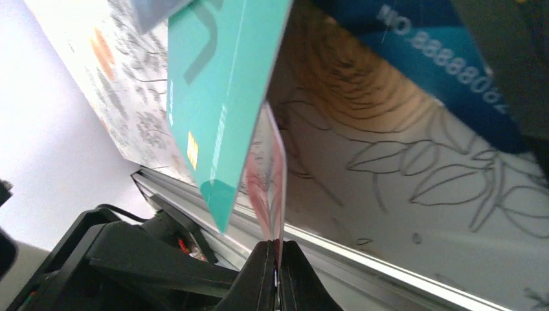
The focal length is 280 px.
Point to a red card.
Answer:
(270, 194)

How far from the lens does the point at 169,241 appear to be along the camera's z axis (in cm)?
32.4

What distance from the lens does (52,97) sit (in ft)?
1.722

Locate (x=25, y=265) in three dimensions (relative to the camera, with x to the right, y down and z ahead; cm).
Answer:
(-10.9, 4.7, 12.0)

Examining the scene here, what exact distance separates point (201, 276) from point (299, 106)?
2.95 inches

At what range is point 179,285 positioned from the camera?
10.7 cm

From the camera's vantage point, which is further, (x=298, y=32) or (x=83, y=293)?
(x=83, y=293)

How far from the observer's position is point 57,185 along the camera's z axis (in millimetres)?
538

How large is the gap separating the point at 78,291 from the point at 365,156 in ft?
0.394

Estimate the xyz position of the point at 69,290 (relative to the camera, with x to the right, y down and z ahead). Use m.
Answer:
(-0.079, 0.051, 0.106)

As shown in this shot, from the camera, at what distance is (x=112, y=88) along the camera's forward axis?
271 millimetres

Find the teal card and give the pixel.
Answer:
[220,97]

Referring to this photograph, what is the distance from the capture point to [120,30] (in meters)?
0.161

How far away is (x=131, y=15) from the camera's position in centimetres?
13.5

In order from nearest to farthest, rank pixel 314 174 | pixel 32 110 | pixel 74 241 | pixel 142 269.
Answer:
pixel 314 174, pixel 142 269, pixel 74 241, pixel 32 110

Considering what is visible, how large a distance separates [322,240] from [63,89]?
629 millimetres

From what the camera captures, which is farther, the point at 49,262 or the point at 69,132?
the point at 69,132

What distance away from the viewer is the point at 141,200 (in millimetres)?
626

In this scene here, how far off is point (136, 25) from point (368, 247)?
144 millimetres
